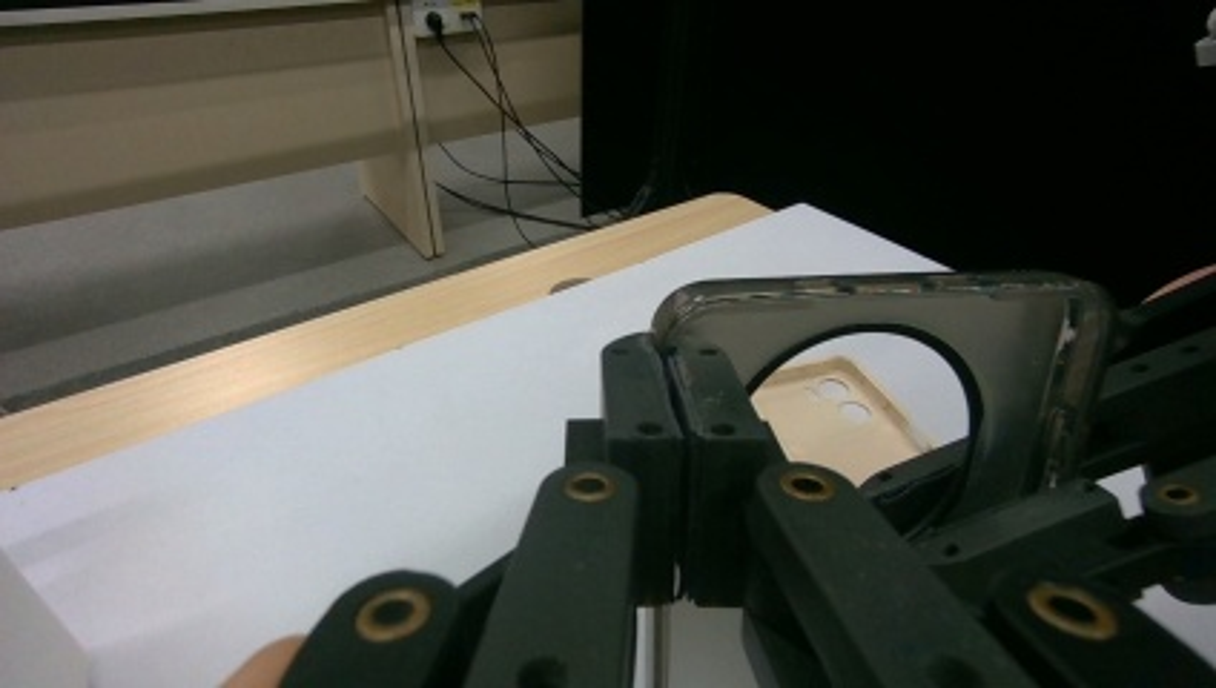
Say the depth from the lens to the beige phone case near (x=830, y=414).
0.362 metres
